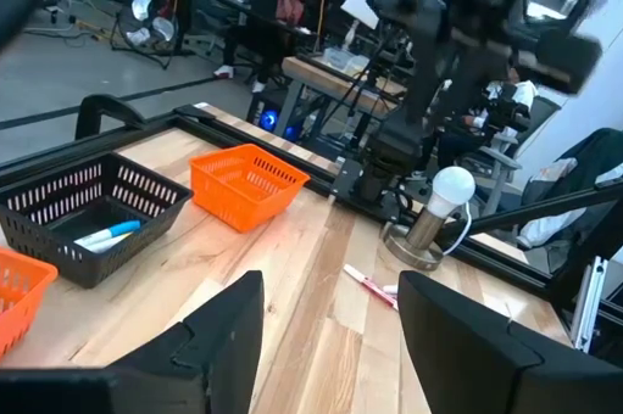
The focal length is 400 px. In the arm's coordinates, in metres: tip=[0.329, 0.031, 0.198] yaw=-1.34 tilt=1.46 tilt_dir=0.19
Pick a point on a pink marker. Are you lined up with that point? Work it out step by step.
Pink marker: at (365, 280)
Going straight down, the gripper lands: below the image
Offset right in the image ≈ 0.143 m
Offset up in the image ≈ 0.330 m
Image right, in the arm's axes = (cos(yaw), sin(yaw)) = (cos(-1.34), sin(-1.34)) = (0.229, -0.973)
Image up, in the arm's axes = (-sin(yaw), cos(yaw)) = (0.973, 0.229)
Move = offset right · image right + offset up · image up = 0.143 · (0.229, -0.973) + 0.330 · (0.973, 0.229) = (0.354, -0.064) m
Goal = tip + move = (0.329, 0.031) + (0.354, -0.064) = (0.683, -0.033) m
Distance to move = √(0.354² + (-0.064)²) = 0.360 m
Lined up (within 0.02 m)? 0.360 ≥ 0.02, so no
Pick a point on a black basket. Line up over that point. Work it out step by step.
Black basket: at (103, 190)
Going straight down, the gripper lands: below the image
Offset right in the image ≈ -0.188 m
Offset up in the image ≈ 0.325 m
Image right, in the arm's axes = (cos(yaw), sin(yaw)) = (cos(-1.34), sin(-1.34)) = (0.229, -0.973)
Image up, in the arm's axes = (-sin(yaw), cos(yaw)) = (0.973, 0.229)
Move = offset right · image right + offset up · image up = -0.188 · (0.229, -0.973) + 0.325 · (0.973, 0.229) = (0.273, 0.257) m
Goal = tip + move = (0.329, 0.031) + (0.273, 0.257) = (0.602, 0.288) m
Distance to move = √(0.273² + 0.257²) = 0.375 m
Lined up already (within 0.02 m)? 0.375 ≥ 0.02, so no
